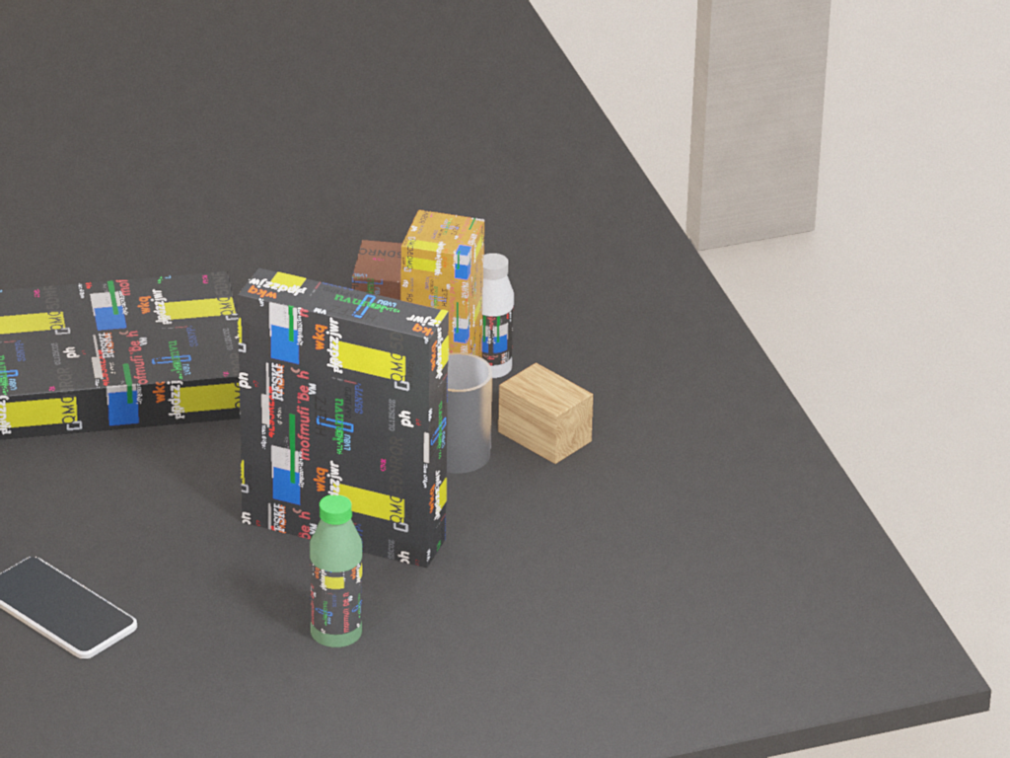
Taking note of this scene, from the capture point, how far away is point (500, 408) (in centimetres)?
446.6

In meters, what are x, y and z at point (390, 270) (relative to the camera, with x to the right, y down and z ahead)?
(-0.121, -0.114, 4.602)

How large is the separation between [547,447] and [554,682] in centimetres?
35.7

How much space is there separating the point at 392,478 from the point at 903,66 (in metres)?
2.72

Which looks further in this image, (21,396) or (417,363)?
(21,396)

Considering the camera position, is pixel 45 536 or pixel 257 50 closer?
pixel 45 536

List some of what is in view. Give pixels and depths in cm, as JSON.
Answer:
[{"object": "box", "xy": [343, 413], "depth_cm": 422.6}, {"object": "block", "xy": [545, 413], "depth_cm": 441.7}]

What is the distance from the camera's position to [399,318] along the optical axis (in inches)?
163.93

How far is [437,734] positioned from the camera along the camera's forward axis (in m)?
4.09

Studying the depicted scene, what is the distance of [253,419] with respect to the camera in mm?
4272

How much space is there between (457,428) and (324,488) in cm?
17.7

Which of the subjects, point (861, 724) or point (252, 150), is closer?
point (861, 724)

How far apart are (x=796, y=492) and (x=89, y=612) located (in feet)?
2.40

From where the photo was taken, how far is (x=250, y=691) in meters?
4.14

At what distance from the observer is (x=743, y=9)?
6.15 m

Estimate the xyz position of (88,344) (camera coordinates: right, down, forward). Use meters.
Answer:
(-0.431, -0.035, 4.503)

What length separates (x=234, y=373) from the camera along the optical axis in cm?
446.7

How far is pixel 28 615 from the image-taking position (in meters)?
4.21
